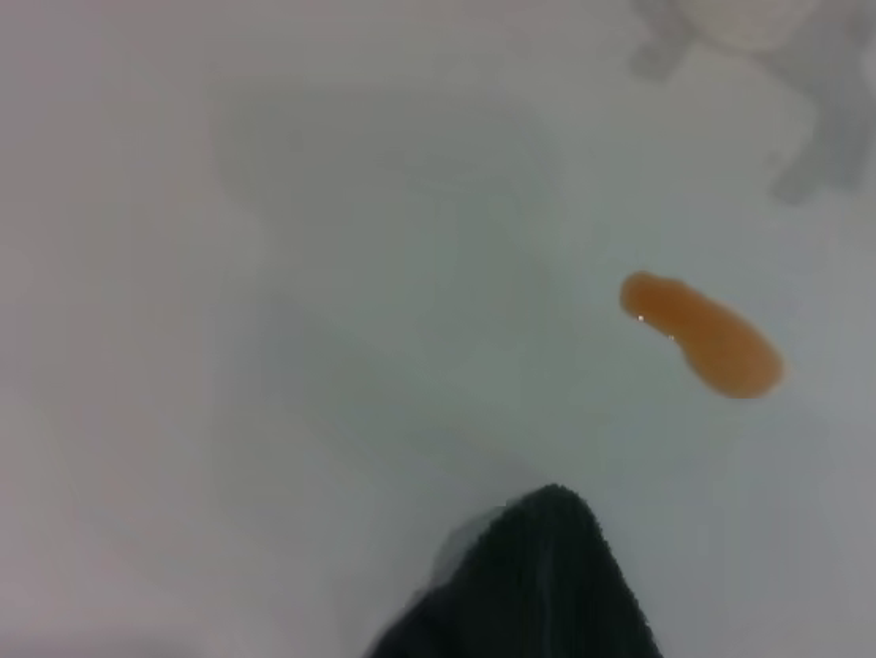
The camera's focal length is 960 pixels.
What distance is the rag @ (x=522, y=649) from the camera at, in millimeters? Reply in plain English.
The rag @ (x=522, y=649) lies at roughly 224 mm from the camera.
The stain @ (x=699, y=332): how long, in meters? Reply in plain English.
Judging from the image, the stain @ (x=699, y=332) is about 0.057 m long.
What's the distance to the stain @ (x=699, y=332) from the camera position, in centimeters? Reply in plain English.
The stain @ (x=699, y=332) appears at a camera distance of 31.4 cm.
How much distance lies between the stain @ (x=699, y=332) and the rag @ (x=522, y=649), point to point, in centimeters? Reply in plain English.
The vector from the stain @ (x=699, y=332) to the rag @ (x=522, y=649) has a length of 13.4 cm.
